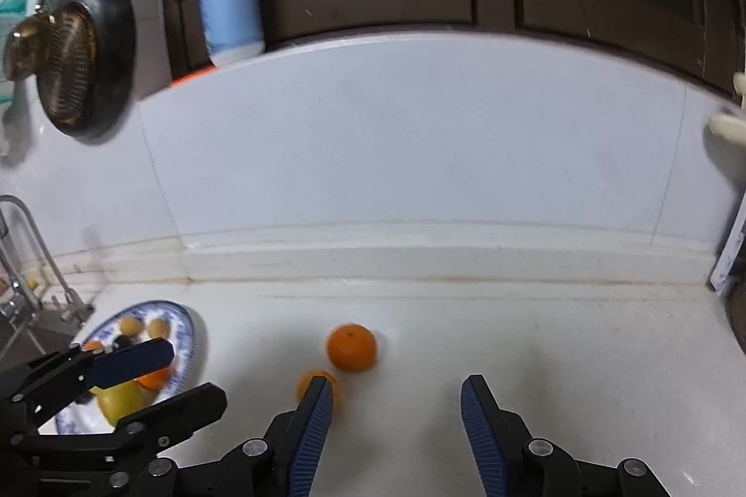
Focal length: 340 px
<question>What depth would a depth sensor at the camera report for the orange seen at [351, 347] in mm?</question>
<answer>259 millimeters</answer>
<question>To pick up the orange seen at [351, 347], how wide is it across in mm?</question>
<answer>41 millimeters</answer>
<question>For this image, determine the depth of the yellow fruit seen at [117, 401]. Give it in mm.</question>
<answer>201 millimeters</answer>
